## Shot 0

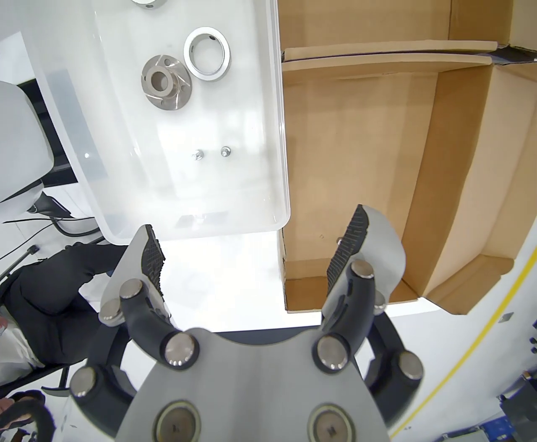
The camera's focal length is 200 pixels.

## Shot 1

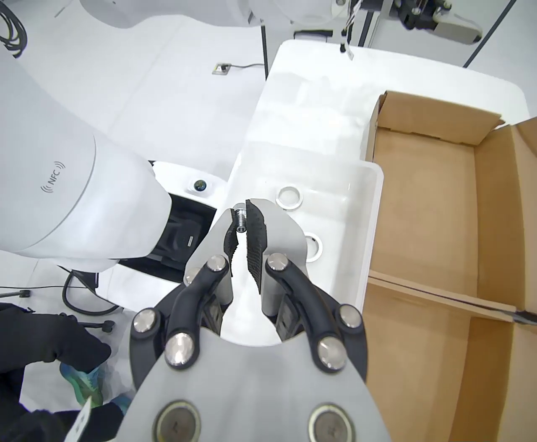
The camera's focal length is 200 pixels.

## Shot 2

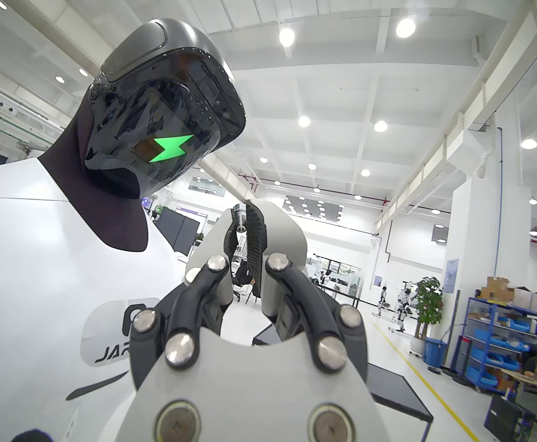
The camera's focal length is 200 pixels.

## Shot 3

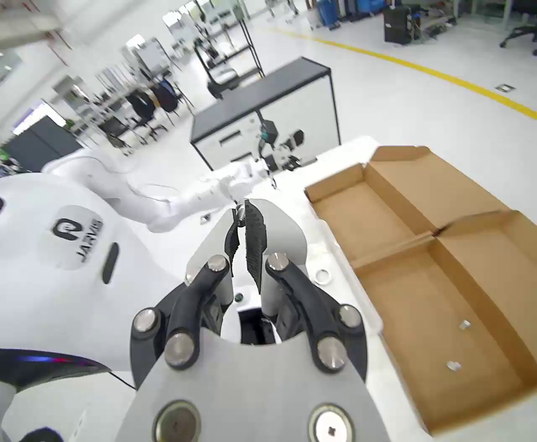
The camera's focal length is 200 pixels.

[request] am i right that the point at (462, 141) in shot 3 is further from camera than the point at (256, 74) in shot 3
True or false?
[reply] False
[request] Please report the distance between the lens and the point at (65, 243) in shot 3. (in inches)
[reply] The distance from the camera to the point at (65, 243) in shot 3 is 9.8 inches.
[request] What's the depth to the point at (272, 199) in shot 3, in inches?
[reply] The camera depth at the point at (272, 199) in shot 3 is 33.4 inches.
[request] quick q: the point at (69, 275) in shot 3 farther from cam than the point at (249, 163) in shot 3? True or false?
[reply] False
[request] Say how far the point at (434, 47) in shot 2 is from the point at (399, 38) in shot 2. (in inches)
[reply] The real-world distance between the point at (434, 47) in shot 2 and the point at (399, 38) in shot 2 is approximately 19.3 inches.
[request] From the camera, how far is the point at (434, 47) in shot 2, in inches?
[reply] Seen from the camera, the point at (434, 47) in shot 2 lies at a depth of 95.6 inches.
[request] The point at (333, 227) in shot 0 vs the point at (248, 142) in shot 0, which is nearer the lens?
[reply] Of the point at (333, 227) in shot 0 and the point at (248, 142) in shot 0, the shallower in depth is the point at (248, 142) in shot 0.
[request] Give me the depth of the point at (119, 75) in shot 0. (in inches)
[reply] From where the picture was taken, the point at (119, 75) in shot 0 is about 8.9 inches away.
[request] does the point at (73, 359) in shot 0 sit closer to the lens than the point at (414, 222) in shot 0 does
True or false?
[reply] False
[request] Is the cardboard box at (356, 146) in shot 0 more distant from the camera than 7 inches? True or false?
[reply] True
